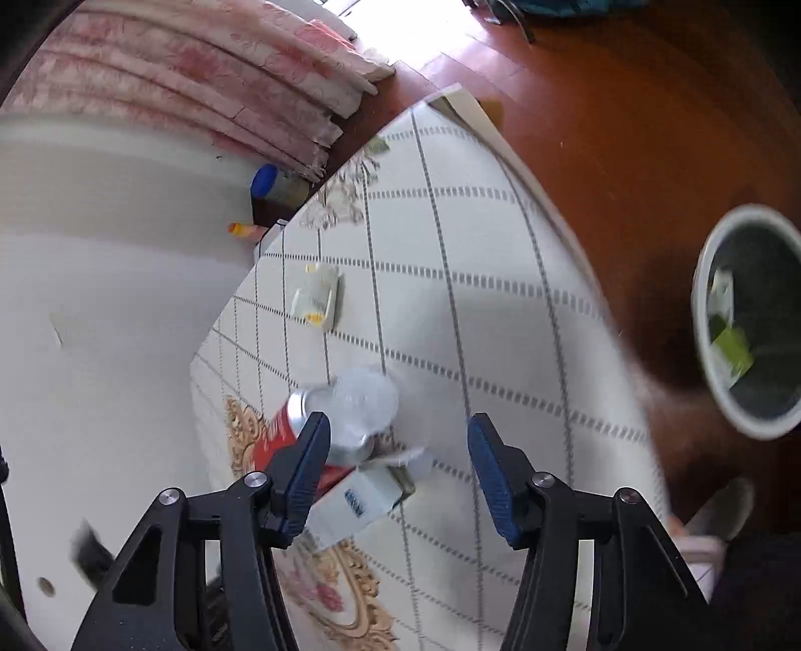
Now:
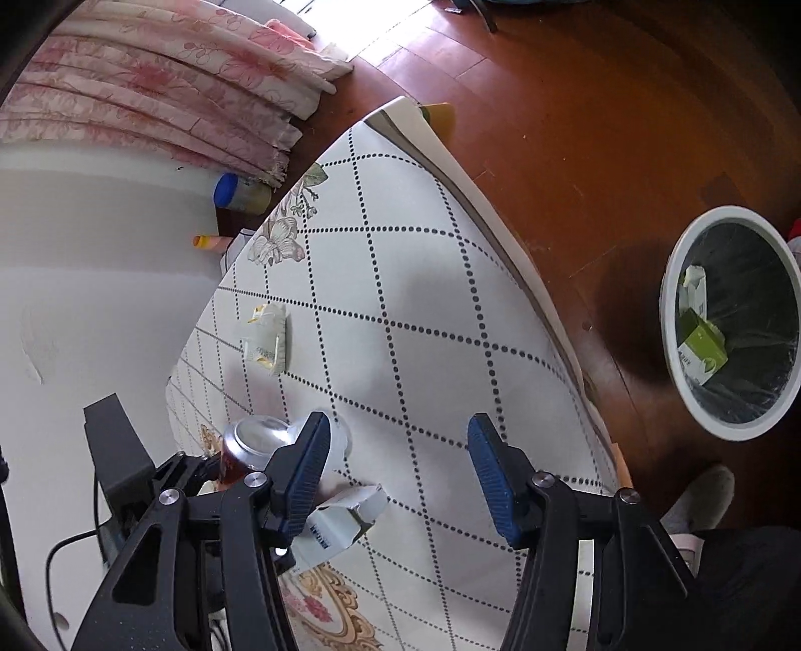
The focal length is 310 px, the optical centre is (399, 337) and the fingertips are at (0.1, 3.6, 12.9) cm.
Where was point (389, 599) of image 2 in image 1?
[417, 584]
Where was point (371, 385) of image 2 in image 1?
[427, 340]
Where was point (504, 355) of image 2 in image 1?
[568, 308]
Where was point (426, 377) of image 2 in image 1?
[488, 330]
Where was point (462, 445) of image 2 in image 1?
[521, 398]
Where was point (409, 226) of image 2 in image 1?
[473, 188]
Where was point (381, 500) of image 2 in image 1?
[426, 464]
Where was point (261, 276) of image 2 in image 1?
[313, 240]
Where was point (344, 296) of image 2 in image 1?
[403, 252]
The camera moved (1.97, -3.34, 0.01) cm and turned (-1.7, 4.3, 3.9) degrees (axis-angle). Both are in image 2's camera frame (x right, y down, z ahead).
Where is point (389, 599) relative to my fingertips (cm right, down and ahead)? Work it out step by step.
Same point in image 1: (417, 584)
Lens distortion: too large to triangulate
Depth ≈ 18.1 cm
Right of the camera ≈ -0.8 cm
Down from the camera ≈ 21.1 cm
From the fingertips = (right, down, depth) - fingertips = (-0.8, 21.1, 18.1) - (0.1, 3.6, 12.9) = (-0.9, 17.5, 5.2) cm
If I closed now, would that point be between the fingertips? no
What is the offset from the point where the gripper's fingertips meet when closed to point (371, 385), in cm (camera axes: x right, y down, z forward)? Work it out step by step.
Same point in image 1: (427, 340)
Lens distortion: small
With the camera's turn undone = (427, 340) rotated by (1.7, -4.3, -3.9) degrees = (404, 330)
Parallax in y = 330 - 385 = -55 px
Pixels from centre = 330 - 337 = -7 px
Depth = (focal length · move down - pixels from centre · move ahead) / parallax = (310 · (-3.34) - (-7) · 0.01) / (-55) = (-1035.4 - (-0.07)) / (-55) = -1035.33 / (-55) = 18.8 cm
Right of the camera = (x - centre x) · depth / focal length = (371 - 399) · 18.8 / 310 = -1.7 cm
Down from the camera = (y - centre y) · depth / focal length = (385 - 337) · 18.8 / 310 = 2.9 cm
From the fingertips = (right, down, depth) - fingertips = (-1.7, 2.9, 18.8) - (0.1, 3.6, 12.9) = (-1.8, -0.7, 5.9) cm
If I closed now, would that point be between the fingertips? no
